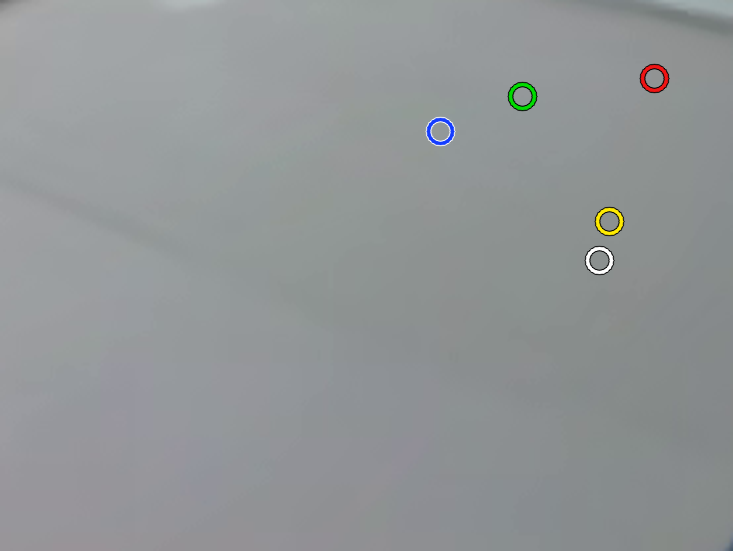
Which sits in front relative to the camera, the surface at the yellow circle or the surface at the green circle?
surface at the yellow circle
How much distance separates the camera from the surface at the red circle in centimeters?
127.7
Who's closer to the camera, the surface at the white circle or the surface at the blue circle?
surface at the white circle
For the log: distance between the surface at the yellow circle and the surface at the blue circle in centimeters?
17.8
